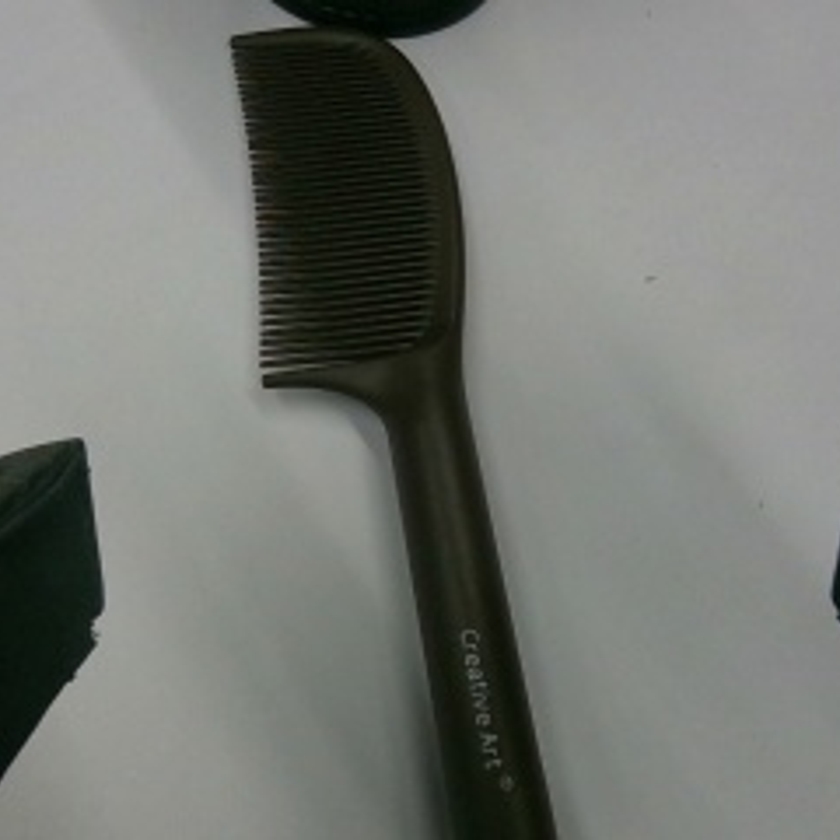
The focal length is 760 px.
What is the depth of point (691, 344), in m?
0.194
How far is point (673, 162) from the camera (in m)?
0.212
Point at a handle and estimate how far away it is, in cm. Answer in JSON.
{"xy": [477, 684], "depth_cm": 14.2}
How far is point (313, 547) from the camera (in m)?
0.166
